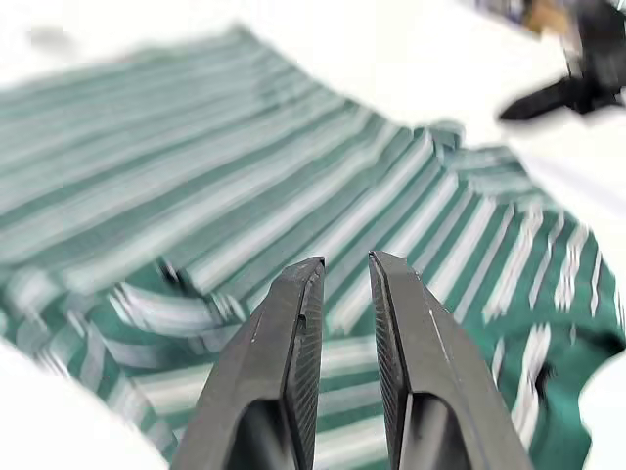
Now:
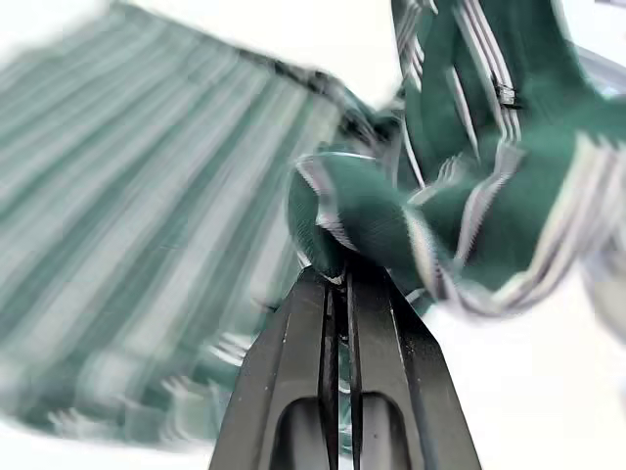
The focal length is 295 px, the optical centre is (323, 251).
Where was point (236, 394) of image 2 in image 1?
on the gripper
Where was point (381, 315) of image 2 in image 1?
on the gripper
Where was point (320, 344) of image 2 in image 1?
on the gripper
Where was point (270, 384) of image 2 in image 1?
on the gripper
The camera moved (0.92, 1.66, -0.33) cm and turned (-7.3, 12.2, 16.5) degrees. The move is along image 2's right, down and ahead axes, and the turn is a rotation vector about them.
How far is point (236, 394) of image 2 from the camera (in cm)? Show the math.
In image 1: it moves with the camera, so can't triangulate
Estimated depth ≈ 5.6 cm
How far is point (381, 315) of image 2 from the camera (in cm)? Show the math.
In image 1: it moves with the camera, so can't triangulate
Estimated depth ≈ 6.4 cm
